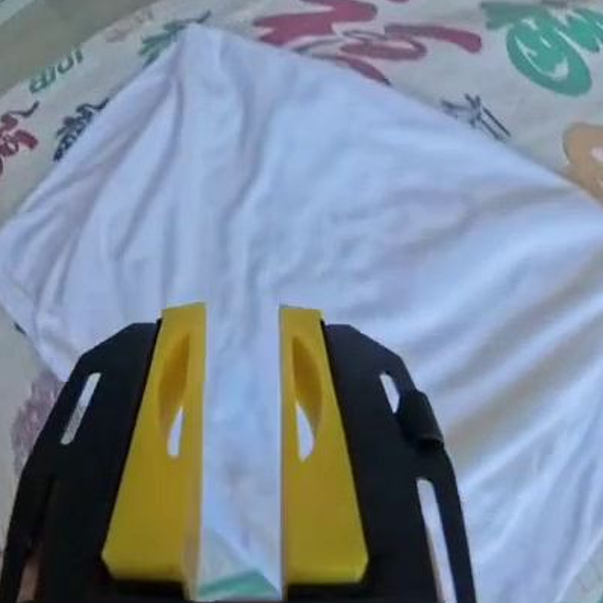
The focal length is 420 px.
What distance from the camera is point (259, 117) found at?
14.61 inches

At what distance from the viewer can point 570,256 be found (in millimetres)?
292

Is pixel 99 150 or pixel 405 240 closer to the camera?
pixel 405 240

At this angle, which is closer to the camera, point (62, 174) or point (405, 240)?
point (405, 240)

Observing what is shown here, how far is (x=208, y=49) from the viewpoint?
41.9cm

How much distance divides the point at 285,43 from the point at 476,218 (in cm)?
27.1

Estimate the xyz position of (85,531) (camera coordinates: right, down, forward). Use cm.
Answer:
(-3.4, 3.7, 5.6)

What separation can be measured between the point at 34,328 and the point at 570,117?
529 millimetres

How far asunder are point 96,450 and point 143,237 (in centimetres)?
30.7

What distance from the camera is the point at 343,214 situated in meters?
0.33

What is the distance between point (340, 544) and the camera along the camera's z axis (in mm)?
61

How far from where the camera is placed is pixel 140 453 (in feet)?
0.23

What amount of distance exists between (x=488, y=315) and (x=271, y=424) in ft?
0.56

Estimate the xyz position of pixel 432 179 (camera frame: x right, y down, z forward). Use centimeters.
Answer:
(10.6, -9.7, 32.6)

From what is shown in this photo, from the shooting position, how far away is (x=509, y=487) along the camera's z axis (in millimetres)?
248

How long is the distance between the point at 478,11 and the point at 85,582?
0.54 meters

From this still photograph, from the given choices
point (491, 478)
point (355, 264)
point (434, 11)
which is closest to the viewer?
point (491, 478)

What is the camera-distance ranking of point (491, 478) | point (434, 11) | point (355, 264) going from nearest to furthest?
point (491, 478)
point (355, 264)
point (434, 11)

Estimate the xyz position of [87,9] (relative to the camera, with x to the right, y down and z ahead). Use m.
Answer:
(-0.774, -1.130, 1.263)

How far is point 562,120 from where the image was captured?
13.03 inches

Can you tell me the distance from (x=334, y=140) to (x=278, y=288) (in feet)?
0.46

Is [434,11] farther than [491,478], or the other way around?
[434,11]

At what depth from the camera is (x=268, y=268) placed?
1.051 ft
